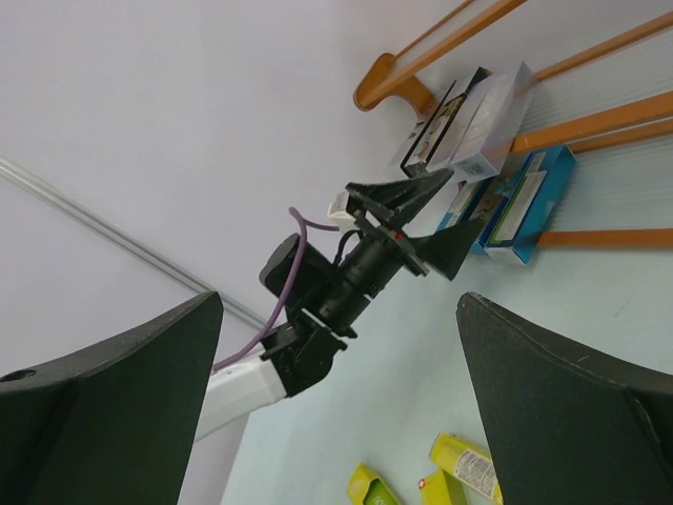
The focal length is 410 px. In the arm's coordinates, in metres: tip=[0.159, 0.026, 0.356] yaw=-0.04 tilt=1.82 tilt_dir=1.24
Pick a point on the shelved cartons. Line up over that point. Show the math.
Shelved cartons: pixel (489, 121)
Where the gripper would land: below the picture
Error right in the picture ≈ 0.104 m
Error up in the picture ≈ 0.358 m
Picture right, in the arm's axes = (cos(yaw), sin(yaw)) = (cos(-0.04), sin(-0.04)) = (0.999, -0.040)
Picture up, in the arm's axes = (-sin(yaw), cos(yaw)) = (0.040, 0.999)
Move = error right · picture right + error up · picture up = 0.104 · (0.999, -0.040) + 0.358 · (0.040, 0.999) = (0.118, 0.353) m
Goal = tip + move = (0.159, 0.026) + (0.118, 0.353) = (0.277, 0.379) m
Length of the move = √(0.118² + 0.353²) = 0.372 m
Lined up before the move (within 0.02 m)? 0.372 ≥ 0.02, so no
